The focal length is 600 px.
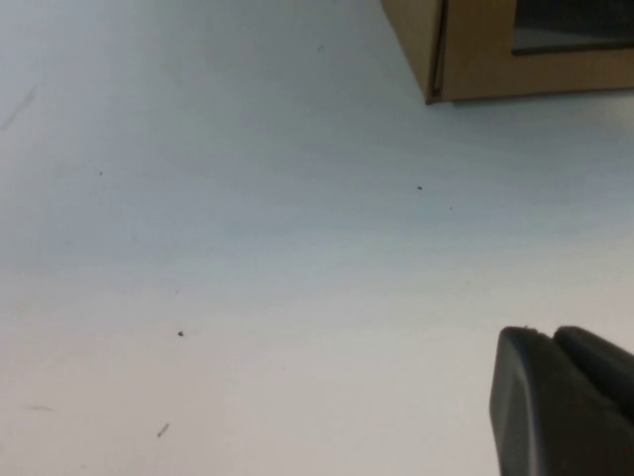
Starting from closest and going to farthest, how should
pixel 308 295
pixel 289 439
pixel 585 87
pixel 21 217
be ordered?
pixel 289 439 < pixel 308 295 < pixel 21 217 < pixel 585 87

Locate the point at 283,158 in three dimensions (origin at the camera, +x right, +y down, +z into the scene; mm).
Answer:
(-17, -57, 387)

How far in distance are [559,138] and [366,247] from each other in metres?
0.165

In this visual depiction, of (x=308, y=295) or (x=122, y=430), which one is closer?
(x=122, y=430)

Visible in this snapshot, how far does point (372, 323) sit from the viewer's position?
0.924 ft

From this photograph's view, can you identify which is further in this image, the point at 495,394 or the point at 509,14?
the point at 509,14

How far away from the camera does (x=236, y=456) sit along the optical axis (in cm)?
23.5

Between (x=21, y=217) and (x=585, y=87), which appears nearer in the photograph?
(x=21, y=217)

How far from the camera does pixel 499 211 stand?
339 millimetres

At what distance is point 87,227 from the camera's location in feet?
1.121

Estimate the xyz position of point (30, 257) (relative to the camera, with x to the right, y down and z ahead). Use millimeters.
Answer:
(-151, 6, 326)

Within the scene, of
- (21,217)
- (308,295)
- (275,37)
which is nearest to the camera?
(308,295)

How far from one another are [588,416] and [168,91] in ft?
1.403

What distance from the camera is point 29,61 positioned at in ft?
1.659

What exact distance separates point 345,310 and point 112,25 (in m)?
0.410

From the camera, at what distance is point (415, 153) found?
386mm

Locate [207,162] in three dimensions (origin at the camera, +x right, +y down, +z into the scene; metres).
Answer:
(-0.066, -0.054, 0.387)

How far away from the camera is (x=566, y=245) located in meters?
0.317

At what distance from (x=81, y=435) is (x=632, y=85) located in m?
0.409

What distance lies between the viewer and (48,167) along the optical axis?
389 millimetres

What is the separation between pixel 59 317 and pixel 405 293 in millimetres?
168

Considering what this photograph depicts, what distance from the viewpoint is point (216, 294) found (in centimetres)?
30.0

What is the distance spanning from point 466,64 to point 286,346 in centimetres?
23.8
